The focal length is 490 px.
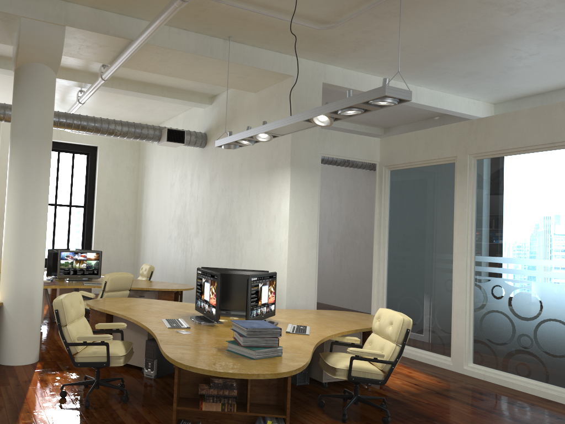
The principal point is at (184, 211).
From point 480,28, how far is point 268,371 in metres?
5.40

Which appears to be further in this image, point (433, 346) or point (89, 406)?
point (433, 346)

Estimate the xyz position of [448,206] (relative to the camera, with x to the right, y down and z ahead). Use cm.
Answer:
(375, -7, 695)

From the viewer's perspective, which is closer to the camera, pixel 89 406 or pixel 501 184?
pixel 89 406

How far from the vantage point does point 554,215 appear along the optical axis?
5.70 metres

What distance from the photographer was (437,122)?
10.4m

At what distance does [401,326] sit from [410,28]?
12.8 ft

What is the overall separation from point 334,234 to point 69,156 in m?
12.3

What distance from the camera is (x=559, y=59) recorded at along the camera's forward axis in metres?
7.02

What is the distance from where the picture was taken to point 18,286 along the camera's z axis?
593cm

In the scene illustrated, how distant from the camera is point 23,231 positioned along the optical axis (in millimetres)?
5969

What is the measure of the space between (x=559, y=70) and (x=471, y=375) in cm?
482

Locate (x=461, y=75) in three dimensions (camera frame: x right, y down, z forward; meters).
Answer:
(4.46, -2.19, 7.88)

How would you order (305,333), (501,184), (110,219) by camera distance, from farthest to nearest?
(110,219) → (501,184) → (305,333)

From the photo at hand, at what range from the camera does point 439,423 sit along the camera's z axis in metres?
4.63

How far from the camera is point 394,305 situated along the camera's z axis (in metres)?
7.69

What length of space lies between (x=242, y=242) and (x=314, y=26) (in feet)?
12.0

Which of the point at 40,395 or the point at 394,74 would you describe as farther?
the point at 394,74

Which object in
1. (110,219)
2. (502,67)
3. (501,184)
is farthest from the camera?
(110,219)

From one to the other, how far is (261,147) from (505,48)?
3612 mm

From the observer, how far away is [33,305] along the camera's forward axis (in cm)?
602

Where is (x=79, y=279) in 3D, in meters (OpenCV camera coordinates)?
(-1.93, 1.24, 8.95)

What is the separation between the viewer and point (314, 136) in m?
7.51
